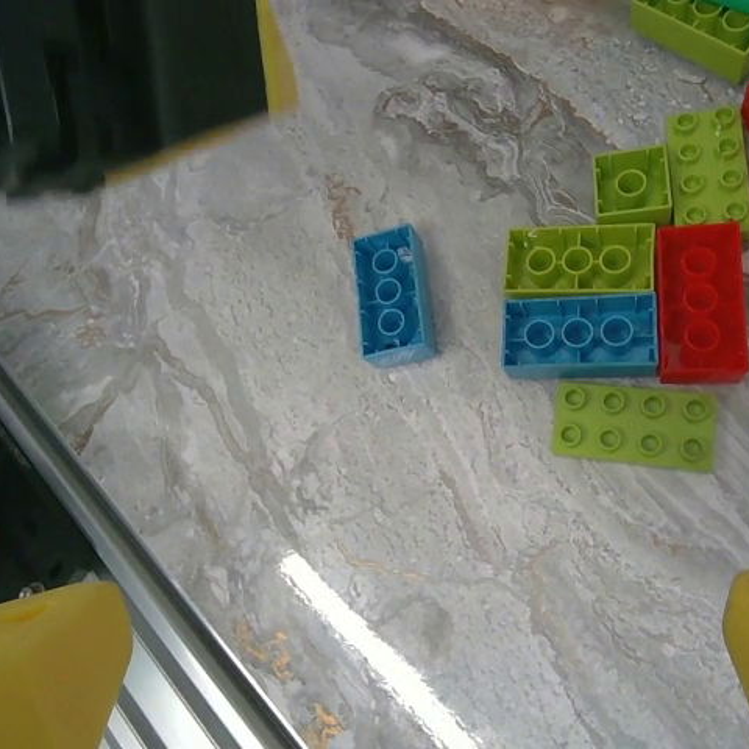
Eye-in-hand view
[request] How wide should I open the fingers to get around the flat lime plate in centimeters?
[reply] ~3.2 cm
[request] I'm curious how long the flat lime plate is. Measure in centimeters.
[reply] ~6.4 cm
[request] i need the depth for the flat lime plate
Measure in centimeters.
[reply] ~25.2 cm
